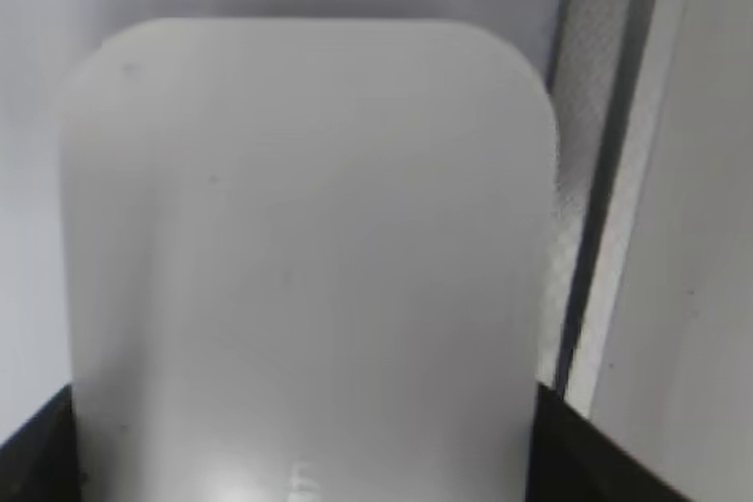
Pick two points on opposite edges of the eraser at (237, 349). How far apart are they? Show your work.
Physical size ≈ 5.8 cm
Edges: (72, 349), (535, 349)
Size in pixels = 535 − 72 = 463 px
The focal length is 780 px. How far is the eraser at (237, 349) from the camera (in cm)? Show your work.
Depth = focal length × physical size ÷ size in pixels = 780 × 5.8 ÷ 463 = 9.8 cm
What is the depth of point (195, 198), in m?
0.092
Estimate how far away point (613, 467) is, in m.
0.090
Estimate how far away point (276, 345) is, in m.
0.096
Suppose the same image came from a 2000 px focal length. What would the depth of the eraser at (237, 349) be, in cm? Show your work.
Depth = focal length × physical size ÷ size in pixels = 2000 × 5.8 ÷ 463 = 25.1 cm
